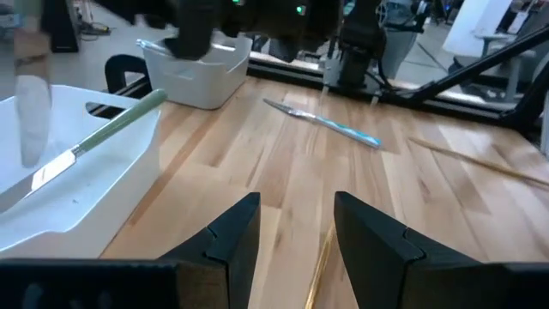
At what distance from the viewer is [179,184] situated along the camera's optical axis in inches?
12.59

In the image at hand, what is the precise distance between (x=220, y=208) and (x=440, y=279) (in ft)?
0.877

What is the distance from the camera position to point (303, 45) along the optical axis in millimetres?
279

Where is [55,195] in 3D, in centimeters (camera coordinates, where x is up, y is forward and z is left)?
(-3.9, 27.8, 22.4)

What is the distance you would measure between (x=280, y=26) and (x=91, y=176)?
258mm

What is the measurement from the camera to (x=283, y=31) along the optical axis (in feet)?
0.773

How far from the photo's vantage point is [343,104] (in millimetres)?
572

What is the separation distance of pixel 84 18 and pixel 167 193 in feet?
13.878

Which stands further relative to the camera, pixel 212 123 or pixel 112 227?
pixel 212 123

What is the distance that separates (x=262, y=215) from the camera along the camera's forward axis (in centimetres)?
30.0

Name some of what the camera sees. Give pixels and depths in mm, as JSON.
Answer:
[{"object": "brown utensil", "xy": [319, 266], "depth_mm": 258}]

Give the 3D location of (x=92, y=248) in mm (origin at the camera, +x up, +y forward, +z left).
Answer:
(-74, 222, 149)

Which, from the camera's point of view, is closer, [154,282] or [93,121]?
[154,282]

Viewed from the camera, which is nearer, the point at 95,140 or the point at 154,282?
the point at 154,282

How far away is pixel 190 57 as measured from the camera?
14.4cm

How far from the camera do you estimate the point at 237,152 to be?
15.20 inches

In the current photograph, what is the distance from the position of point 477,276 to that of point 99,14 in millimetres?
4917

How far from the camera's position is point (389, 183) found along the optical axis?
377 mm
